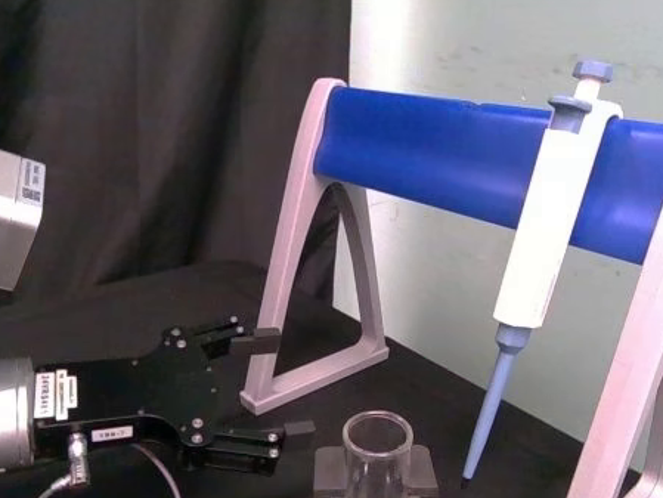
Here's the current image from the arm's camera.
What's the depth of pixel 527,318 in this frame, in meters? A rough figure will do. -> Looks like 0.30 m.
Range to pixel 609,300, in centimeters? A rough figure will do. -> The depth is 74 cm.
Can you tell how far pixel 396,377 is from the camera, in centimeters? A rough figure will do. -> 56 cm or so.
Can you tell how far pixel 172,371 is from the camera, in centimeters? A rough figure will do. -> It's 34 cm away.
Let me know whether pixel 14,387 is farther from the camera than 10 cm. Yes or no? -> yes
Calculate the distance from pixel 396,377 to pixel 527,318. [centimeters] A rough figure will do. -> I get 28 cm.
